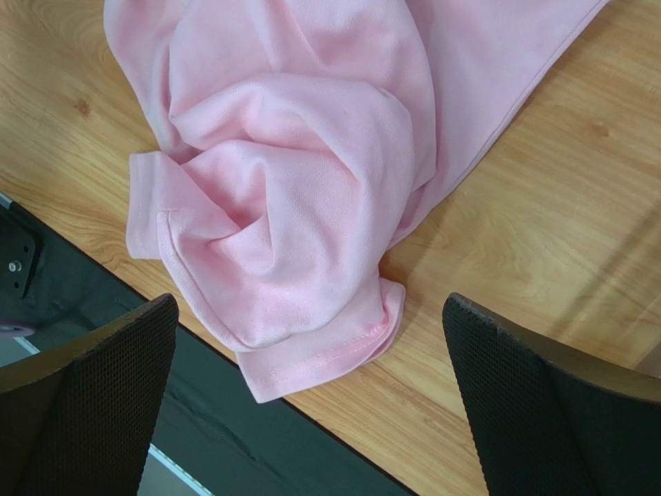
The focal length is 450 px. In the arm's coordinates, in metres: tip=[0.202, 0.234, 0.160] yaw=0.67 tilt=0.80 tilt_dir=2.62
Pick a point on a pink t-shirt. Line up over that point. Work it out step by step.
Pink t-shirt: at (330, 105)
Where the gripper would land: (376, 254)
Error right in the image ≈ -0.024 m
Error up in the image ≈ 0.076 m
Image right, in the arm's axes = (cos(yaw), sin(yaw)) = (cos(0.67), sin(0.67)) = (0.784, 0.621)
Image up, in the arm's axes = (-sin(yaw), cos(yaw)) = (-0.621, 0.784)
Move = error right * image right + error up * image up = -0.024 * (0.784, 0.621) + 0.076 * (-0.621, 0.784) = (-0.066, 0.045) m
Target = tip + move = (0.202, 0.234) + (-0.066, 0.045) = (0.136, 0.279) m
Length of the move = sqrt((-0.066)^2 + 0.045^2) = 0.080 m
Lined up to begin with (within 0.02 m)? 0.080 >= 0.02, so no
